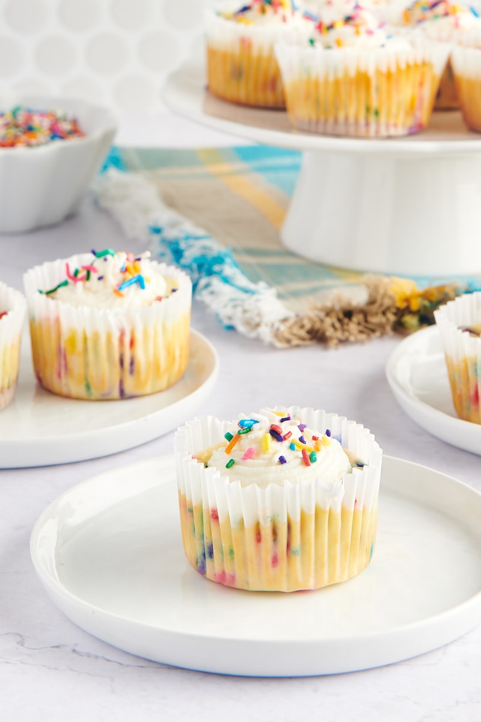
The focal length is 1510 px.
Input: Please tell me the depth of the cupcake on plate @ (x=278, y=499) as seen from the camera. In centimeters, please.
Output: Approximately 50.8 centimeters.
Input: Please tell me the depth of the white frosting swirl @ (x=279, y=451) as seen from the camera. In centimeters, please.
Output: Approximately 51.9 centimeters.
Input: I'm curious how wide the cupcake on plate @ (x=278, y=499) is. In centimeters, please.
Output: Just about 6.8 centimeters.
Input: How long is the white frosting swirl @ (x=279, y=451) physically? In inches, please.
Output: Best guess, 2.0 inches.
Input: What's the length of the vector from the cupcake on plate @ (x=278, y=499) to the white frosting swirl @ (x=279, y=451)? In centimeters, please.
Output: Around 1.9 centimeters.
